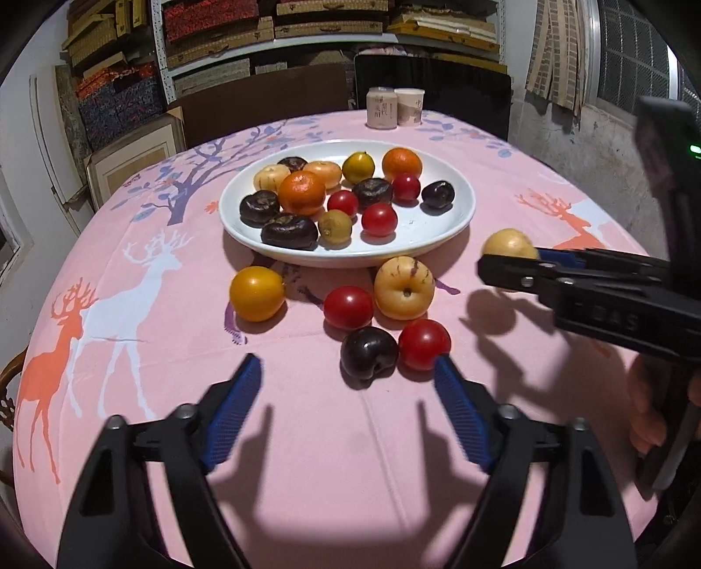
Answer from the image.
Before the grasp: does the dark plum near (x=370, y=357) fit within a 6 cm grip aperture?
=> yes
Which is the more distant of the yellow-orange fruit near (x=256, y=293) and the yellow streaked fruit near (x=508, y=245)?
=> the yellow-orange fruit
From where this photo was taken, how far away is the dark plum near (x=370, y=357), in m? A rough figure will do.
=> 0.14 m
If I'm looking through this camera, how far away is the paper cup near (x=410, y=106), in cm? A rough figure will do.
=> 47 cm
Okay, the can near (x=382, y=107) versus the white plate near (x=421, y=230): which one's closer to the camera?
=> the white plate
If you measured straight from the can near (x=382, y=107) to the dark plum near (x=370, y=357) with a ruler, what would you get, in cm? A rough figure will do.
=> 51 cm
